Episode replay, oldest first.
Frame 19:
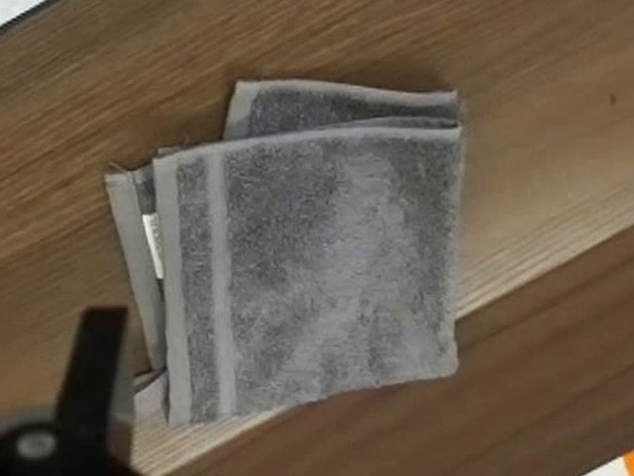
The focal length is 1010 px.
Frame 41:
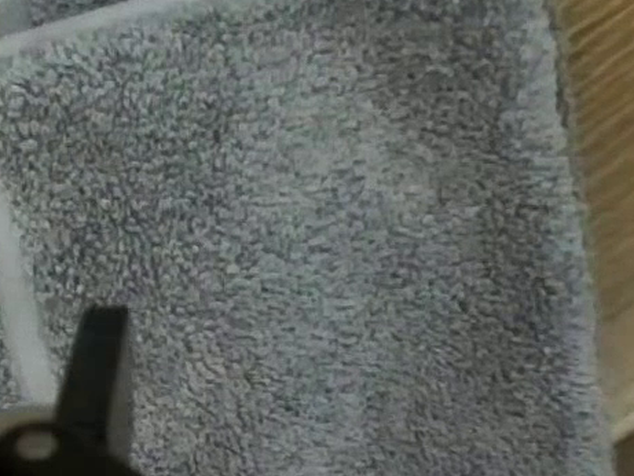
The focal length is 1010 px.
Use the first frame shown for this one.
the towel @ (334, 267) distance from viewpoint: 0.58 m
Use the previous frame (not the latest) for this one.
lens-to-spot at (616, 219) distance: 0.62 m
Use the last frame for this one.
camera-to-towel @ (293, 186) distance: 0.25 m
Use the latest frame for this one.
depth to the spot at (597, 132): 0.25 m
